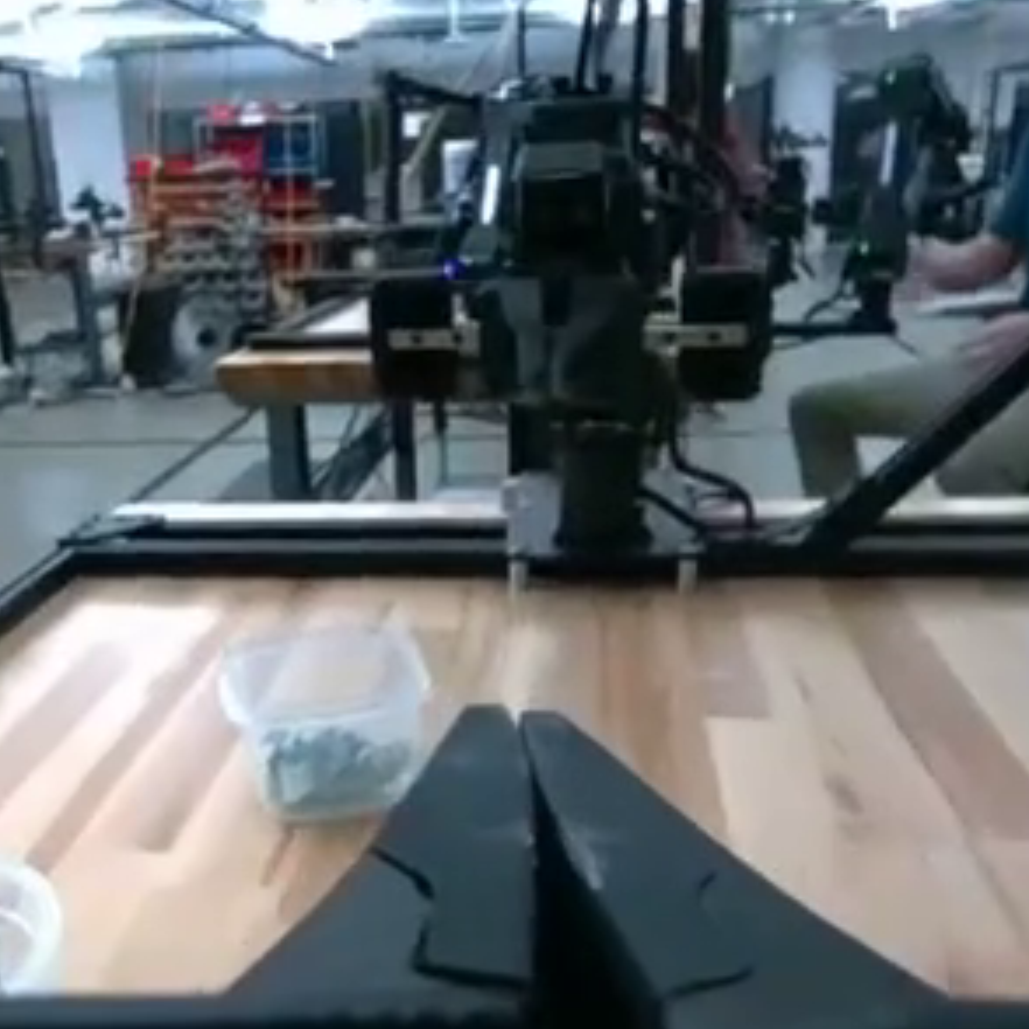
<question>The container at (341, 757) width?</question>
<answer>Approximately 7.3 cm.</answer>
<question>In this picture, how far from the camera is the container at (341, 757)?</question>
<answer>Approximately 46.7 cm.</answer>
